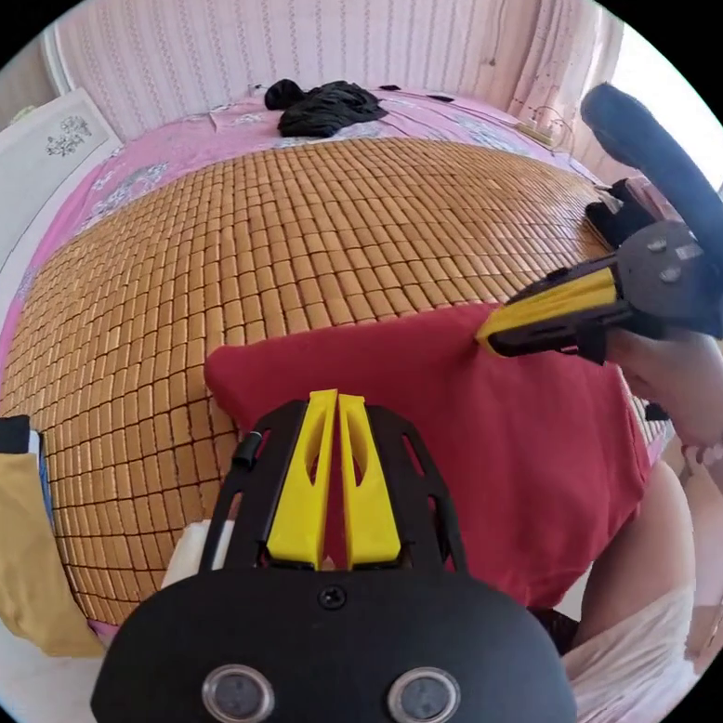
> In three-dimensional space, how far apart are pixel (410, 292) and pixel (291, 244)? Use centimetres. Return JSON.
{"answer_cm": 16.5}
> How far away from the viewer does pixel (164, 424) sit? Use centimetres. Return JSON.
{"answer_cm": 20.9}
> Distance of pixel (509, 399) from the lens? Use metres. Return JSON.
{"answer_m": 0.211}
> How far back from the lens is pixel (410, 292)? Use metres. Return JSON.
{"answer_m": 0.298}
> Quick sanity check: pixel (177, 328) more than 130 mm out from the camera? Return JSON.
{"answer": true}
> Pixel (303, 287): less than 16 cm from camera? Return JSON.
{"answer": false}
